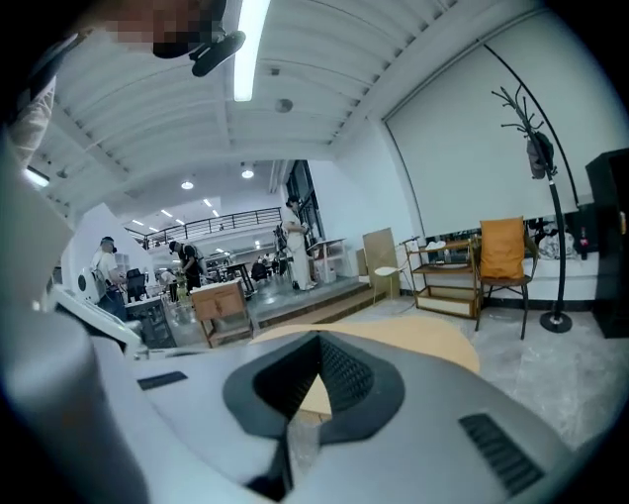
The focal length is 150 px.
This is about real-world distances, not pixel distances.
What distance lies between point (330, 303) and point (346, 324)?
1396mm

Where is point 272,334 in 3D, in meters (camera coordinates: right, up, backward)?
(-0.253, -0.489, -0.808)

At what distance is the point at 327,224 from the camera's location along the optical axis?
369.2cm

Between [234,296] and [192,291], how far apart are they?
528 mm

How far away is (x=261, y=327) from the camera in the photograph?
175.4 cm

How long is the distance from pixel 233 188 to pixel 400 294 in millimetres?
5362

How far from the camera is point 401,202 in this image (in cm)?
172.3

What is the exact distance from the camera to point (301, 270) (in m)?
2.536

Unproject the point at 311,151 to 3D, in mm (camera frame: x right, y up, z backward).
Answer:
(-73, 1878, -2520)

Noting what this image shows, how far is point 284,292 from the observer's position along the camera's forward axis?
273.3cm

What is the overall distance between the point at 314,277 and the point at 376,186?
7.339 ft

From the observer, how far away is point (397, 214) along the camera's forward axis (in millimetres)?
1824

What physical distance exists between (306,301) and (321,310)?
304 millimetres

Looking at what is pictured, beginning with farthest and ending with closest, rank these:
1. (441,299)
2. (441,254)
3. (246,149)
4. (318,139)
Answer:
(318,139) > (246,149) > (441,254) > (441,299)

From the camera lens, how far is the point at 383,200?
198.4cm

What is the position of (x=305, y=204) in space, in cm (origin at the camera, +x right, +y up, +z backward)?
(-35.1, 176.4, -541.2)

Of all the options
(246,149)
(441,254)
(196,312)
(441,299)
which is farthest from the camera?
(246,149)

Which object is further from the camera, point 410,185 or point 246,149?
point 246,149

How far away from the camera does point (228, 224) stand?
453.9 centimetres

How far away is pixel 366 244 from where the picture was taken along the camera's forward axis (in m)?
2.454

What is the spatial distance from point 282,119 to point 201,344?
3.474 metres

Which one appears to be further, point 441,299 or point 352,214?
point 352,214

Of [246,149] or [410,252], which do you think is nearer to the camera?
[410,252]
